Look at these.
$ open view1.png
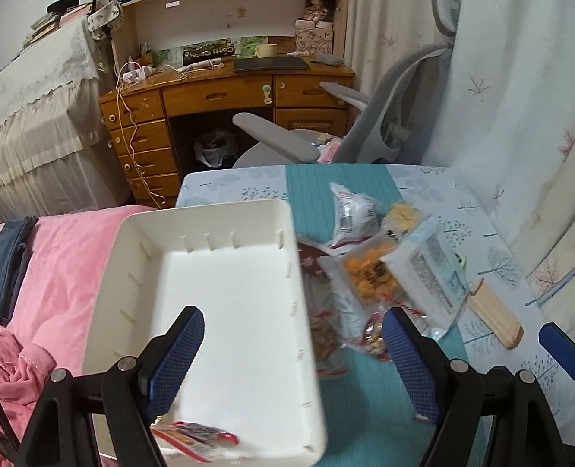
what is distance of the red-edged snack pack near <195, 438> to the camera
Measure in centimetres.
18.3

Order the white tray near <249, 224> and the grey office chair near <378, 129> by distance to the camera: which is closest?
white tray

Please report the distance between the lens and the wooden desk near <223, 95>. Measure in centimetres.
99.0

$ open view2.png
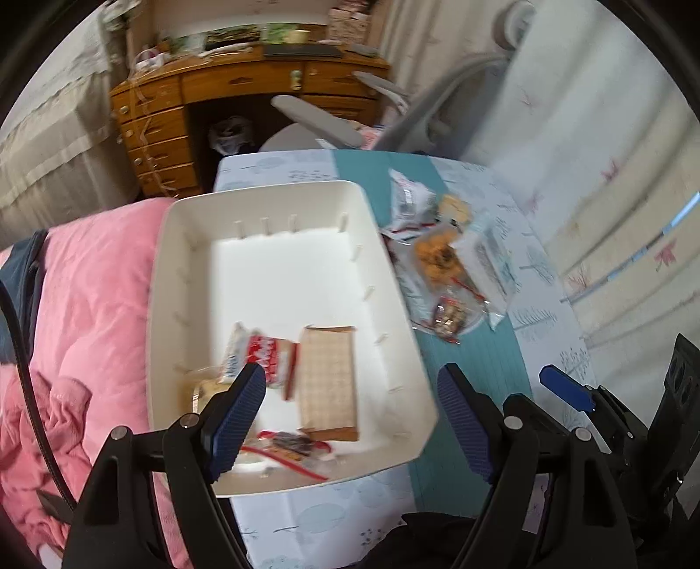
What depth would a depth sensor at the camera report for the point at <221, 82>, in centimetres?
69.6

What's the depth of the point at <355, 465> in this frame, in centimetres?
20.7

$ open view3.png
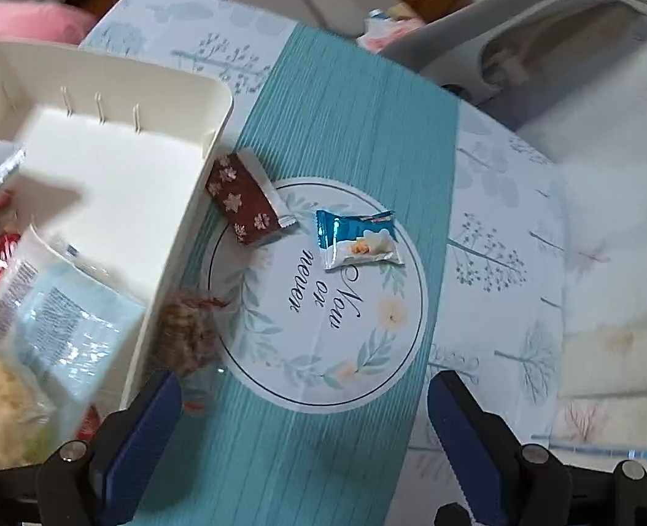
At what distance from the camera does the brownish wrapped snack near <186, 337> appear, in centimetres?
23.8

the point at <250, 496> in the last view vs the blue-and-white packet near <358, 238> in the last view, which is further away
blue-and-white packet near <358, 238> in the last view

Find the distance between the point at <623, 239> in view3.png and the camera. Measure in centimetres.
36.8

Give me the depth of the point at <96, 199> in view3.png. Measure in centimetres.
26.3

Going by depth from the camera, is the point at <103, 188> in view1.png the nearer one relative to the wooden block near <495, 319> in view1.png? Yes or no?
No.

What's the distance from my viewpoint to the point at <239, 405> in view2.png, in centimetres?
8.5

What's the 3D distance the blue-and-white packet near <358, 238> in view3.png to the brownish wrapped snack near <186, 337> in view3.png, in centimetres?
15.9

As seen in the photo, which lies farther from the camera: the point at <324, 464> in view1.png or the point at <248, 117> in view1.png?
point at <248, 117> in view1.png

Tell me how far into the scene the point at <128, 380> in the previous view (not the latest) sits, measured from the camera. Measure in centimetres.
33.8

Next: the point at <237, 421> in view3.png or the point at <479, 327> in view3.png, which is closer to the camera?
point at <237, 421> in view3.png

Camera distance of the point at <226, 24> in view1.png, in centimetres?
112.1

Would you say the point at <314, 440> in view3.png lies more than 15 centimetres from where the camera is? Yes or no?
Yes.

